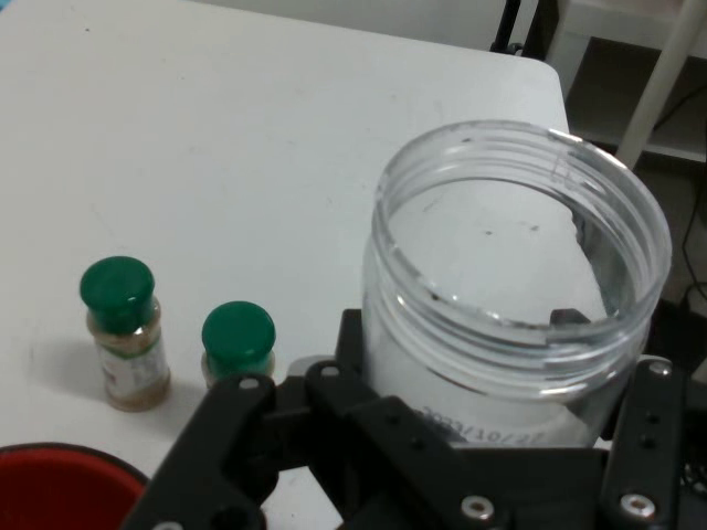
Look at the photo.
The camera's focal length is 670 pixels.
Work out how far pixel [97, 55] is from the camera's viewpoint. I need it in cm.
66.7
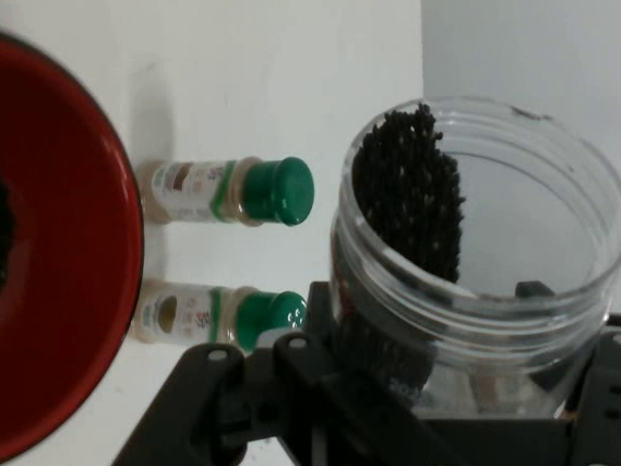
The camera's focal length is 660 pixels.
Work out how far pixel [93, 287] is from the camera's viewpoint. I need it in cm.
30.2
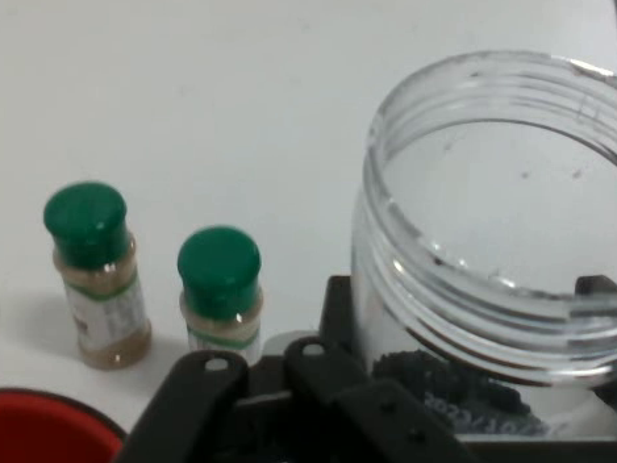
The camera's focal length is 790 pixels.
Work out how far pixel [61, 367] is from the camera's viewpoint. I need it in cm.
43.4
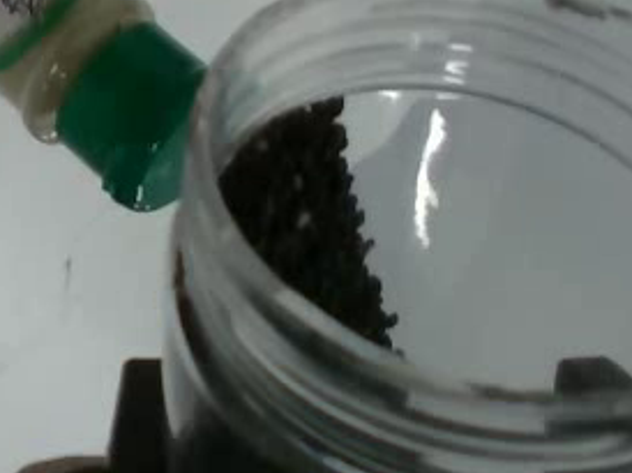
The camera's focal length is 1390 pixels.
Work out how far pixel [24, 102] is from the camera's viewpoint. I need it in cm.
29.6
